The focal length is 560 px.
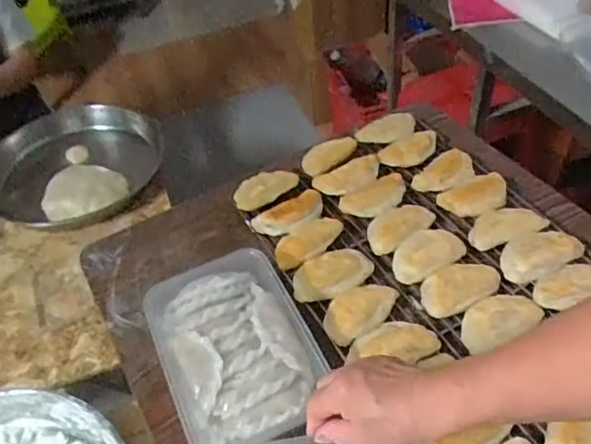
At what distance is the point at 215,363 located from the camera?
55.7cm

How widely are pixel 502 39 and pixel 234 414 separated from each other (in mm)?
821

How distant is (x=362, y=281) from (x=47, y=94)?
5.497 ft

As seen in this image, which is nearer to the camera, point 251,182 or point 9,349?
point 251,182

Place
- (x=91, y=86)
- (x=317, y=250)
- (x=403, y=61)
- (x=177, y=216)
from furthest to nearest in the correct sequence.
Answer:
(x=91, y=86) → (x=403, y=61) → (x=177, y=216) → (x=317, y=250)

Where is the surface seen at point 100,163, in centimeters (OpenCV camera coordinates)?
(-44.2, -13.2, 127.7)

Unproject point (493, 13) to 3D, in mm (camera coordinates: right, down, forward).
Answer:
(362, -382, 1032)

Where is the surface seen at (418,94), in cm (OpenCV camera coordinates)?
(30.9, -32.2, 141.9)

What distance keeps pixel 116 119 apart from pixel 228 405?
3.032 feet

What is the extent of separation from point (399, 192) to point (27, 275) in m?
0.709

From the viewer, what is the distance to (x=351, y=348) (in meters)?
0.604

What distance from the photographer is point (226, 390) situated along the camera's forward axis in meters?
0.548

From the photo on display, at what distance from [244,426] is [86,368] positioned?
48.9cm

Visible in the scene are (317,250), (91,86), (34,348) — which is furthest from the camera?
(91,86)

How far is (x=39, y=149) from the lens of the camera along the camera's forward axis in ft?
3.928

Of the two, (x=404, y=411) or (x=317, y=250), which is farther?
(x=317, y=250)

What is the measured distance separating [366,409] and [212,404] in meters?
0.180

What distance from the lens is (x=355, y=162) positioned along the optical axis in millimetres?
793

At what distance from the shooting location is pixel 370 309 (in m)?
0.623

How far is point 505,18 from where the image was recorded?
1.032m

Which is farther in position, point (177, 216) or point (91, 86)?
point (91, 86)

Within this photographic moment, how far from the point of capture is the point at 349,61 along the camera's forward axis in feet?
6.034

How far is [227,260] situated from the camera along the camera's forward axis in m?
0.647
